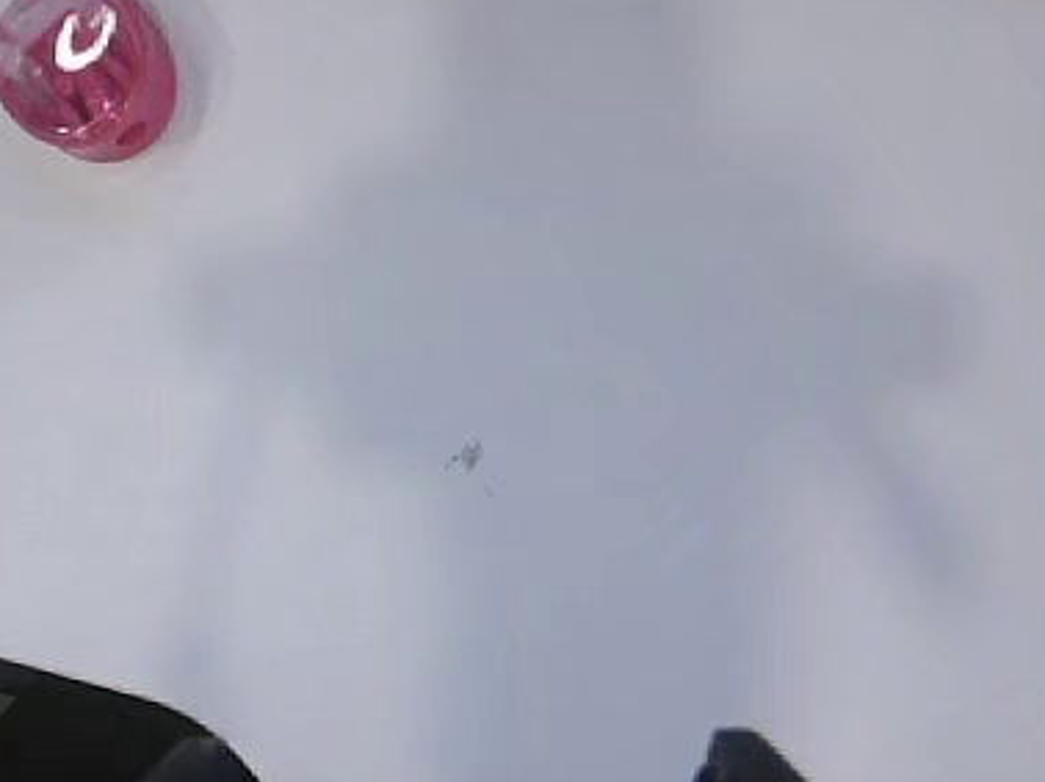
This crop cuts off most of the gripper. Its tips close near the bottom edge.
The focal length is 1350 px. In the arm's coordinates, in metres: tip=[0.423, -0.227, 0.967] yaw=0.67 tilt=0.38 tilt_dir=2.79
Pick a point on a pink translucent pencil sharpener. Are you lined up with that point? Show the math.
Pink translucent pencil sharpener: pixel (78, 59)
Spot straight below the gripper: (605, 522)
Error right in the picture ≈ -0.114 m
Error up in the picture ≈ 0.101 m
Picture right, in the arm's axes = (cos(yaw), sin(yaw)) = (cos(0.67), sin(0.67)) = (0.784, 0.621)
Picture up, in the arm's axes = (-sin(yaw), cos(yaw)) = (-0.621, 0.784)
Move = error right × picture right + error up × picture up = -0.114 × (0.784, 0.621) + 0.101 × (-0.621, 0.784) = (-0.152, 0.008) m
Goal = tip + move = (0.423, -0.227) + (-0.152, 0.008) = (0.271, -0.219) m
Distance to move = √((-0.152)² + 0.008²) = 0.152 m
Lined up (within 0.02 m)? 0.152 ≥ 0.02, so no
